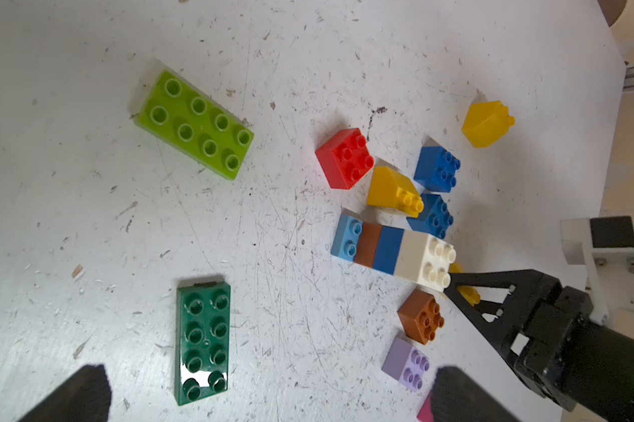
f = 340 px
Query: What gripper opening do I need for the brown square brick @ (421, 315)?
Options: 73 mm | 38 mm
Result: 38 mm
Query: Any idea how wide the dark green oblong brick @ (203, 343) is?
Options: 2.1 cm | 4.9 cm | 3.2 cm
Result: 3.2 cm
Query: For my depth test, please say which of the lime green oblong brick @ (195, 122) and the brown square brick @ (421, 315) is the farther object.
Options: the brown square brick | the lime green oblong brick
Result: the brown square brick
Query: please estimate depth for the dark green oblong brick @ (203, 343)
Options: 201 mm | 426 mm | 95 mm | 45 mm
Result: 201 mm
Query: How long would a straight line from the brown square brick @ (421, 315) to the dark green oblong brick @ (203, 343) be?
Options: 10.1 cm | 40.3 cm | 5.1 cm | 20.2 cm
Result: 20.2 cm
